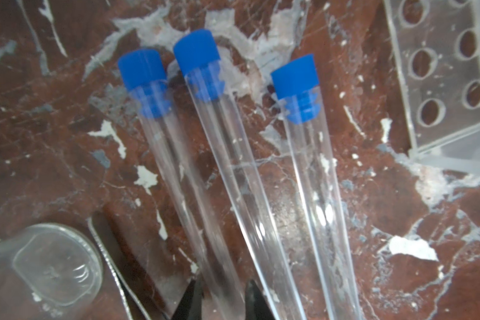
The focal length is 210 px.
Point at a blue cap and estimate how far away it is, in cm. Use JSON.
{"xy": [195, 50], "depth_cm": 7.7}
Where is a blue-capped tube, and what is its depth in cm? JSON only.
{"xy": [294, 78], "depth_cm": 7.7}
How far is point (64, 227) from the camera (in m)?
0.097
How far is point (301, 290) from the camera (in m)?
0.108
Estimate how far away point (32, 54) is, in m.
0.084
